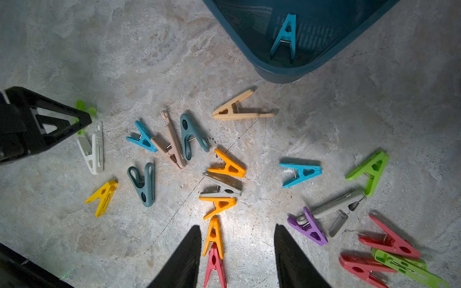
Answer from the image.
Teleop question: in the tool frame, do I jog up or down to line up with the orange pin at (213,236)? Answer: Down.
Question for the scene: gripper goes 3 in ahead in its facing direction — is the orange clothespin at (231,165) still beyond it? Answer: Yes.
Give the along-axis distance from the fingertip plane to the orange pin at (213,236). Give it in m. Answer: 0.078 m.
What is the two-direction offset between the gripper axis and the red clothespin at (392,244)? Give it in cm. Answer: Right: 17.5 cm, down: 8.4 cm.
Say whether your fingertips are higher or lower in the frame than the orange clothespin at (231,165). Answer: Lower.
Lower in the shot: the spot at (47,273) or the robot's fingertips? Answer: The spot at (47,273).
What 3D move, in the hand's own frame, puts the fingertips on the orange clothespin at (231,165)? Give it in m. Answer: Left: 0.003 m, down: 0.028 m, forward: 0.110 m.
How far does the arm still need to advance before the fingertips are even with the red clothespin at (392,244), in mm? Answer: 51 mm.
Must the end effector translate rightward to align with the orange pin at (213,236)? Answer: No.
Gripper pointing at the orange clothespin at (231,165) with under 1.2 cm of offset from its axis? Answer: No.
